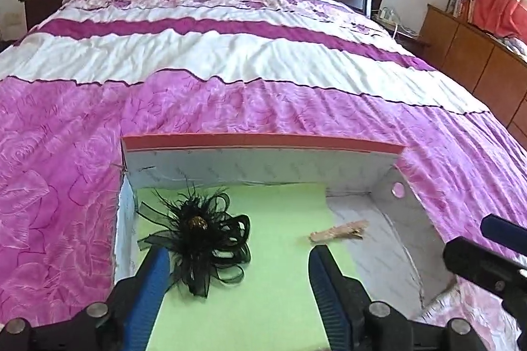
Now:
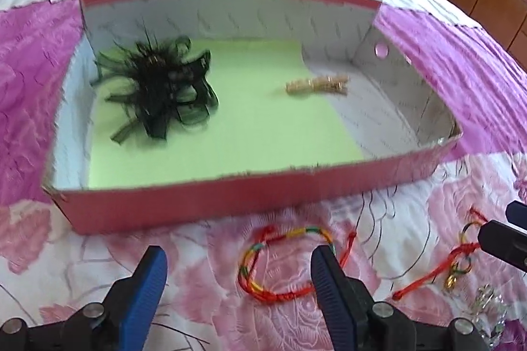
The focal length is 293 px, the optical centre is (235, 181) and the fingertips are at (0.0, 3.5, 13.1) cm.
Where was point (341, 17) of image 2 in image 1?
[366, 162]
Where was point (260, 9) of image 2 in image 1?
[294, 160]
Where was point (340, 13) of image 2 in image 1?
[365, 159]
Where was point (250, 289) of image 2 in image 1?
out of view
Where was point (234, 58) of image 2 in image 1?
[265, 203]
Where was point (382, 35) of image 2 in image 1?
[400, 176]
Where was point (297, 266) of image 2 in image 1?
out of view
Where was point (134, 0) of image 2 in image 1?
[177, 150]
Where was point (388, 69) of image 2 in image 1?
[402, 210]
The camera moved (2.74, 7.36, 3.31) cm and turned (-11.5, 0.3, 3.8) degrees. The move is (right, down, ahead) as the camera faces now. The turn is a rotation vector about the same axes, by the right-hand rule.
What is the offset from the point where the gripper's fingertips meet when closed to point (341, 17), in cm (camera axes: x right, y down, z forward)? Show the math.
In image 1: (366, 162)
Lens distortion: too large to triangulate
Estimated depth: about 23.4 cm
Right of the camera: about 10.0 cm
Down from the camera: about -15.6 cm
Offset = (right, down, depth) - fingertips = (10.0, -15.6, 23.4) - (0.0, 3.5, 13.1) = (10.0, -19.1, 10.3) cm
Would closing now pinch that exact spot? no
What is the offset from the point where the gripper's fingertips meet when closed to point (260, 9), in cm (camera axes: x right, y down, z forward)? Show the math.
In image 1: (294, 160)
Lens distortion: too large to triangulate
Estimated depth: about 22.1 cm
Right of the camera: about 2.2 cm
Down from the camera: about -14.8 cm
Offset = (right, down, depth) - fingertips = (2.2, -14.8, 22.1) - (0.0, 3.5, 13.1) = (2.2, -18.3, 9.0) cm
Would closing now pinch that exact spot? no
